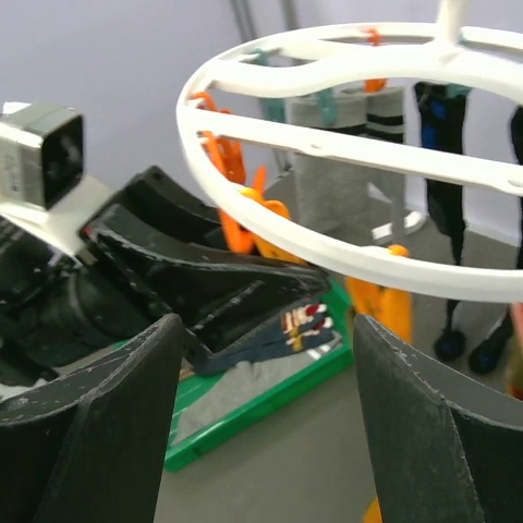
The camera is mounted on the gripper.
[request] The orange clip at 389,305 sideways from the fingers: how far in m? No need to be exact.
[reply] 0.06 m right.
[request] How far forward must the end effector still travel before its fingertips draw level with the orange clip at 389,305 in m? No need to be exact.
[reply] 0.04 m.
